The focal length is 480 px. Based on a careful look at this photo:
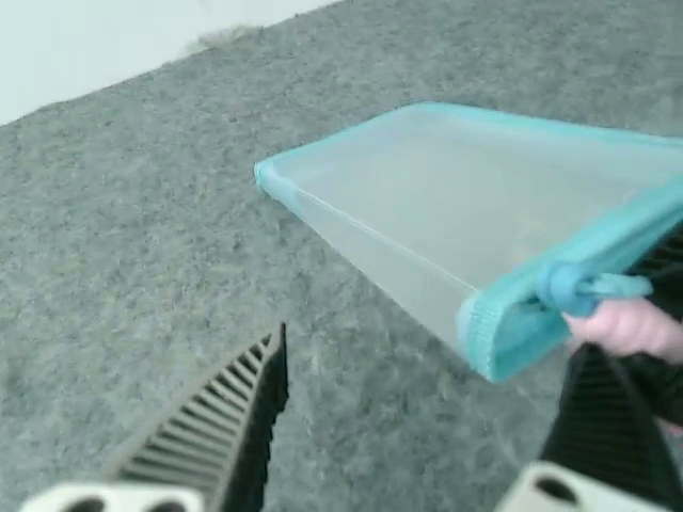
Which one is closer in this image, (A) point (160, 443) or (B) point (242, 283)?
(A) point (160, 443)

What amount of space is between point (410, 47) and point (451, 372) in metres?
0.282

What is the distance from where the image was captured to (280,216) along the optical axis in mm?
314

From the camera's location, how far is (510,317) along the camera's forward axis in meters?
0.131

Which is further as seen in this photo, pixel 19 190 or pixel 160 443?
pixel 19 190

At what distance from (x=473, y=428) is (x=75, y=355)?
21.9cm

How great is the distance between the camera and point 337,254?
28.9cm

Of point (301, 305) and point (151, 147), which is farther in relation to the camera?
point (151, 147)

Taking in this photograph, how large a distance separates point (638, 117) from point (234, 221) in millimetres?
271

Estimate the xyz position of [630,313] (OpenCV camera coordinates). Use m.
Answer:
(0.063, 0.012, 0.105)

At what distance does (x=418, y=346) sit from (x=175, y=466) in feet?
0.591

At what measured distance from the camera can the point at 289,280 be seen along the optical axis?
28.3 centimetres

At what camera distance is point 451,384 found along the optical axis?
233mm

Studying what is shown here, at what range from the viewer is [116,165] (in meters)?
0.368

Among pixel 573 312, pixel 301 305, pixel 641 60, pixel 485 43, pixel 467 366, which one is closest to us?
pixel 573 312

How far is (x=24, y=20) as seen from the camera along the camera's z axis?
1.238 feet

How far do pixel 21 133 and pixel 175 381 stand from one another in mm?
293

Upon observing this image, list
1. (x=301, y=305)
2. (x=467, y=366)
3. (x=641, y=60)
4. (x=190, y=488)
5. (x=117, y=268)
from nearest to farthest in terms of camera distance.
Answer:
1. (x=190, y=488)
2. (x=467, y=366)
3. (x=301, y=305)
4. (x=117, y=268)
5. (x=641, y=60)

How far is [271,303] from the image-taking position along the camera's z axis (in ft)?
0.903

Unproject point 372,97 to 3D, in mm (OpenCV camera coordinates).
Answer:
(26, -122, 370)

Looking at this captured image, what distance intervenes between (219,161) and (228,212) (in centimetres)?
5.3

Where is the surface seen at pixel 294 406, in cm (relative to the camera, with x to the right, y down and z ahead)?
(-2.2, 7.4, 23.8)

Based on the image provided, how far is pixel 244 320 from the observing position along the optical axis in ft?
0.890
